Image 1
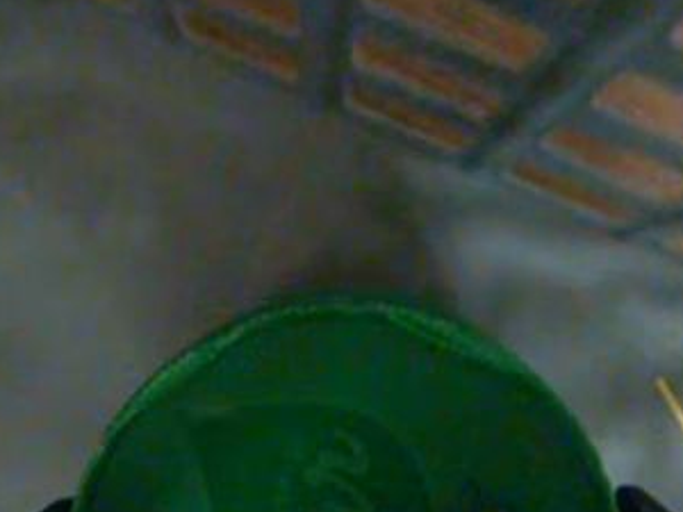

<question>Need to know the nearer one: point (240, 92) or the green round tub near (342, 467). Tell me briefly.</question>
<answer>The green round tub near (342, 467) is nearer the lens.</answer>
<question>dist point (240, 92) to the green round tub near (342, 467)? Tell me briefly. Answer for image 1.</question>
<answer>It comes to 4.2 in.</answer>
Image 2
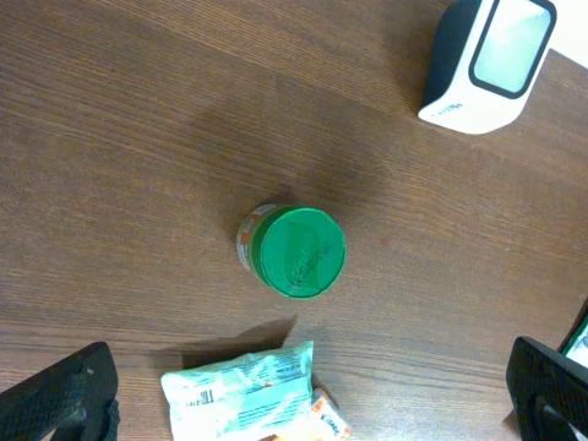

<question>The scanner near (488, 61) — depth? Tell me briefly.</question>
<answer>13.5 in.</answer>
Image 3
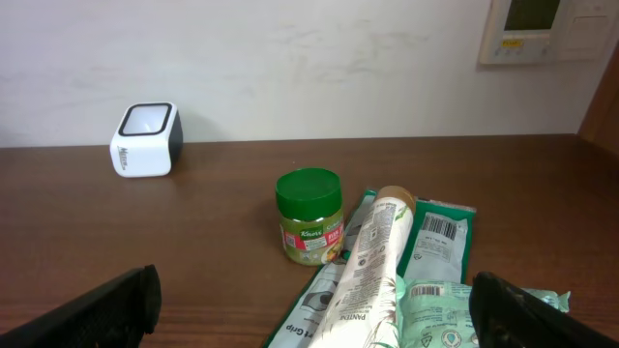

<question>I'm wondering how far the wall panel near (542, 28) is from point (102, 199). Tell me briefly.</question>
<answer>29.4 in</answer>
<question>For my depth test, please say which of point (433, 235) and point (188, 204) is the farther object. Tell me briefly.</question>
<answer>Point (188, 204) is farther.</answer>
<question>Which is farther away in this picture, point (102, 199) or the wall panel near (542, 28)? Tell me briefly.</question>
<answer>The farther one is the wall panel near (542, 28).</answer>
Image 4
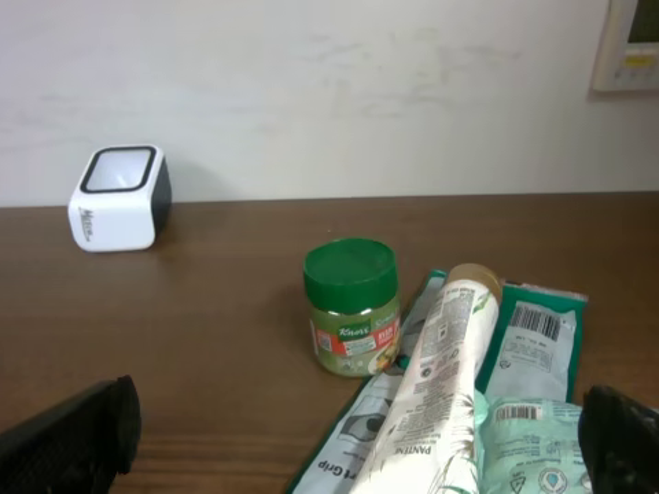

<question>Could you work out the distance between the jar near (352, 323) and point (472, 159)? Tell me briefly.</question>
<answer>About 15.3 in apart.</answer>
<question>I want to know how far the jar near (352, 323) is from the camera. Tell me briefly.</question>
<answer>Around 11.7 in.</answer>
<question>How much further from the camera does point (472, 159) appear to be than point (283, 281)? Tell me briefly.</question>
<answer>6.4 in farther.</answer>
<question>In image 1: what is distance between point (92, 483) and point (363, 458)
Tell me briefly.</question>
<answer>Close to 1.2 in.</answer>
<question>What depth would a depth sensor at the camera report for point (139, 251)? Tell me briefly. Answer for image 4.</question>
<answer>Estimated at 19.8 in.</answer>
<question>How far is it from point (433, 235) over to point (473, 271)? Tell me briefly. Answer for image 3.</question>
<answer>roughly 2.0 in</answer>
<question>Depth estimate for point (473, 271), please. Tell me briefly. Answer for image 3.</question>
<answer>About 12.5 in.</answer>
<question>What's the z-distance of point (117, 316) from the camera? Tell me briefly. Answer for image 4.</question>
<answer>Roughly 15.7 in from the viewpoint.</answer>
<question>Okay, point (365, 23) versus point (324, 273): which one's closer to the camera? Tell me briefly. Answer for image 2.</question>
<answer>That's point (324, 273).</answer>
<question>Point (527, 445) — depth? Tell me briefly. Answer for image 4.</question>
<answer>Maybe 9.5 in.</answer>
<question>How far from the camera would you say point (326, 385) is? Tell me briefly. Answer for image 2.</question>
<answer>15.2 in from the camera.</answer>
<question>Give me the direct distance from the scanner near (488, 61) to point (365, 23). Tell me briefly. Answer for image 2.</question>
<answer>~4.7 in</answer>
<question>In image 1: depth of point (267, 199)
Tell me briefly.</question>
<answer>About 6.7 in from the camera.</answer>
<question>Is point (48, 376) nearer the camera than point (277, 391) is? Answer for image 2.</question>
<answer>Yes</answer>
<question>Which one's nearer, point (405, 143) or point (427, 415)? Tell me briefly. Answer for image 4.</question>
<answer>Point (427, 415) is nearer the lens.</answer>
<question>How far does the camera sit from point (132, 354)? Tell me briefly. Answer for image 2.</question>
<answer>The camera is 12.8 in from point (132, 354).</answer>
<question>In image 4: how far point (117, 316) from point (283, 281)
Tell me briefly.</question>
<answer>About 5.9 in apart.</answer>
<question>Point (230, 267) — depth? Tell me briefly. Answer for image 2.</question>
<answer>13.7 in from the camera.</answer>
